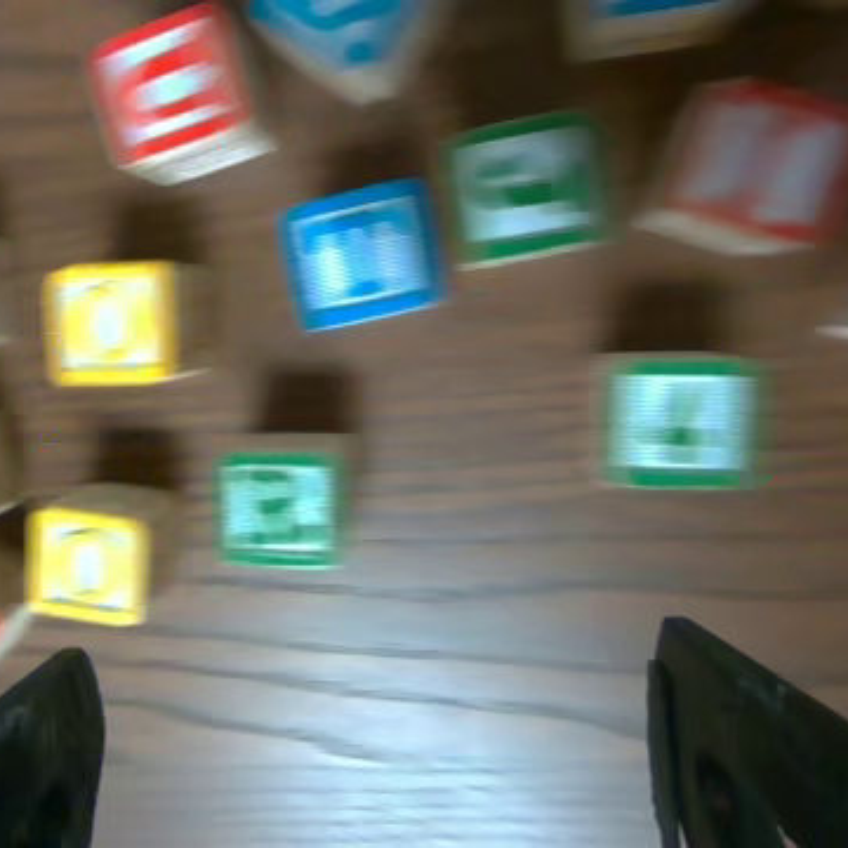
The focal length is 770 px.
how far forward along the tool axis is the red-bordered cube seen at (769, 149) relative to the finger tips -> 103 mm
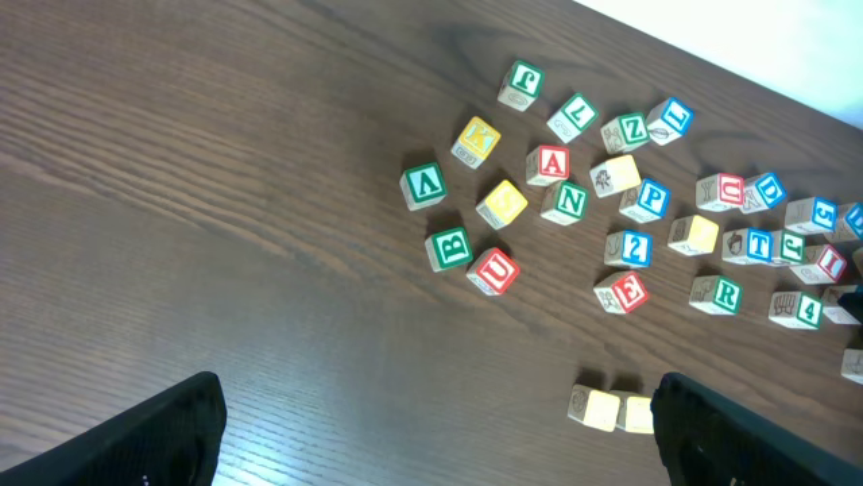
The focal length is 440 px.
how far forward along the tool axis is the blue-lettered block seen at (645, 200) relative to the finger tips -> 322 mm
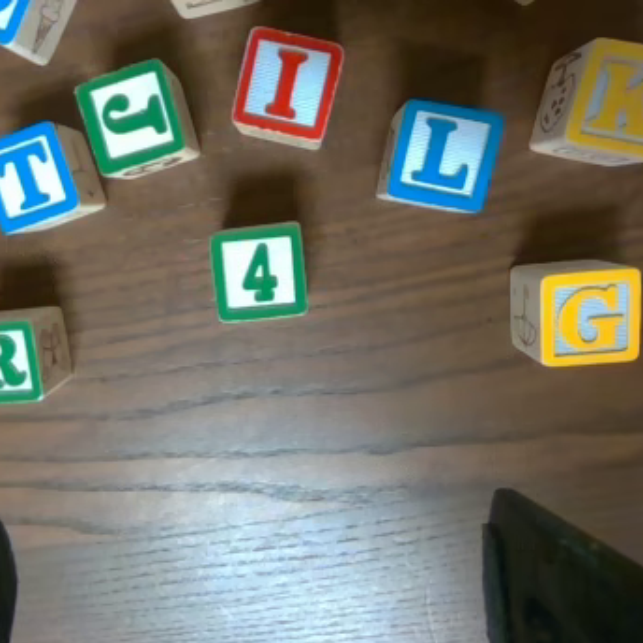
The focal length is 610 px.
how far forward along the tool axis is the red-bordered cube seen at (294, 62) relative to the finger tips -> 132 mm
